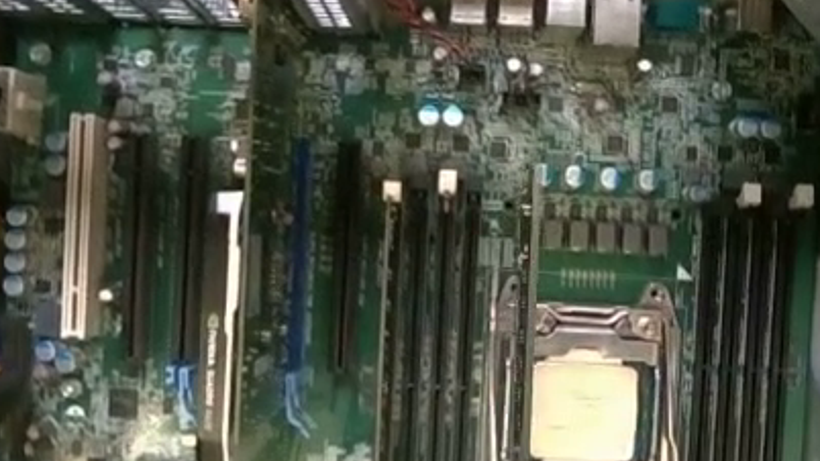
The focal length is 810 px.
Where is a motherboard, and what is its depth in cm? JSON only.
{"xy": [343, 288], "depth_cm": 31.7}
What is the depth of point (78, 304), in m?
0.30
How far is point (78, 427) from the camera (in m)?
0.32
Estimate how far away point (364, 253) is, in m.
0.32
